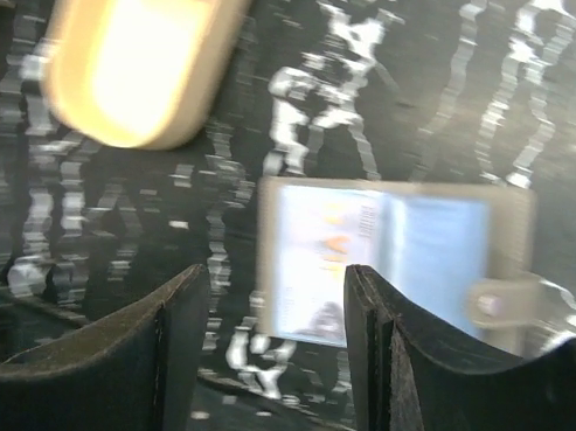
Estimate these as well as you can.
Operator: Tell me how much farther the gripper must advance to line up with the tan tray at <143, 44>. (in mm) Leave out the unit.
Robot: 219
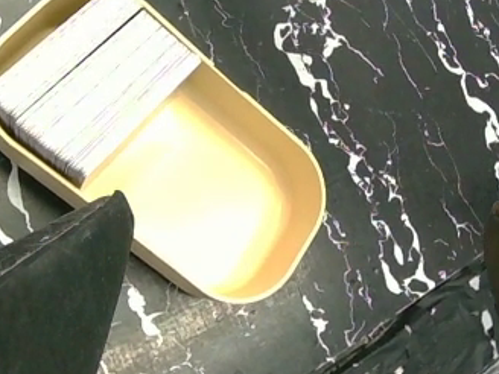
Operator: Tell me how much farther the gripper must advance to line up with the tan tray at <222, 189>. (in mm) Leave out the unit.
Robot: 123
